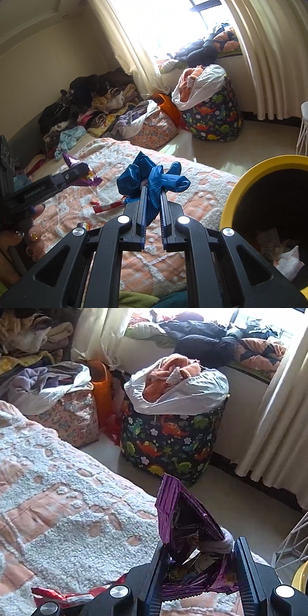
What depth does the camera see the crumpled purple snack wrapper at (x=189, y=527) at (cm)? Number only.
=> 11.6
Estimate the real-world distance between the dinosaur-print laundry bag at (x=172, y=435) and the crumpled purple snack wrapper at (x=189, y=527). Measure in cm. Number only.
=> 99.5
Give me the depth of the floral bag at (x=72, y=416). Measure in cm. Number only.
=> 123.3
Need to know if pixel (x=284, y=615) is further from the camera than pixel (x=193, y=365). Return a boolean.
=> False
How far off is the dinosaur-print laundry bag at (x=172, y=435) from whoever took this picture (cm)? Number only.
=> 109.6
